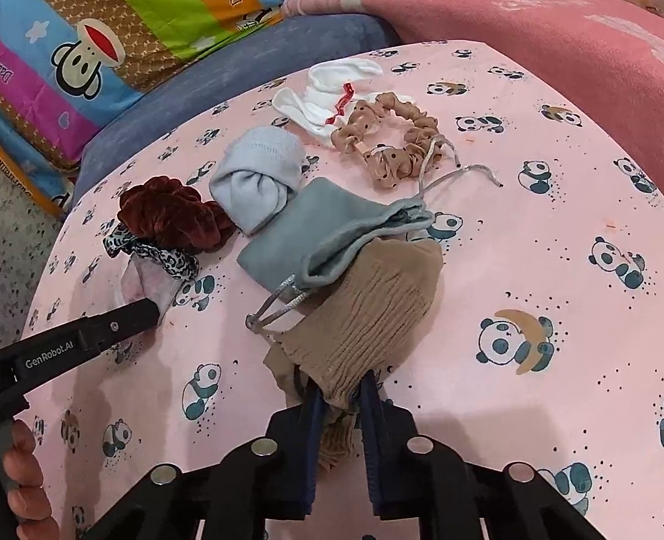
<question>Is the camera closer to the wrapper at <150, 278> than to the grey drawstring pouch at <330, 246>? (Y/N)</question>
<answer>N</answer>
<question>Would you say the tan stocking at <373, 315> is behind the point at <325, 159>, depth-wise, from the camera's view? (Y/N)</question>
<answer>N</answer>
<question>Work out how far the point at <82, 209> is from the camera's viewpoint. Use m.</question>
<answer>About 0.392 m from the camera.</answer>
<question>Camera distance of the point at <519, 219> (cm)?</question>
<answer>I'd estimate 15.1 cm.</answer>
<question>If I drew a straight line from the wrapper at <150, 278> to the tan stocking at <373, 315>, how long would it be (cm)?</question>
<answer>About 14.8 cm.</answer>
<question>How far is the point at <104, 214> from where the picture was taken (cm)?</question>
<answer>Its depth is about 33.2 cm.</answer>
